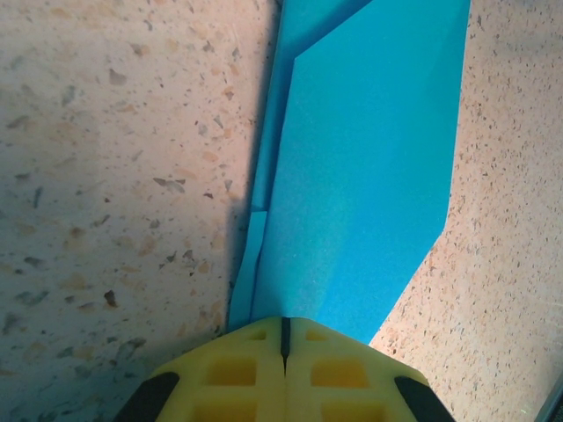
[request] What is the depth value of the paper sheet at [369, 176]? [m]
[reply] 0.109 m
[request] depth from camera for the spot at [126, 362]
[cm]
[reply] 7.1 cm
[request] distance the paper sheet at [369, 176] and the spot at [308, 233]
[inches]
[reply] 1.2 in
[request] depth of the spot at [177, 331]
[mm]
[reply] 77 mm
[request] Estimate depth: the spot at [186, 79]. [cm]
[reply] 7.2 cm
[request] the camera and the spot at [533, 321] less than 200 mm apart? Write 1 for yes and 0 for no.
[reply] 0
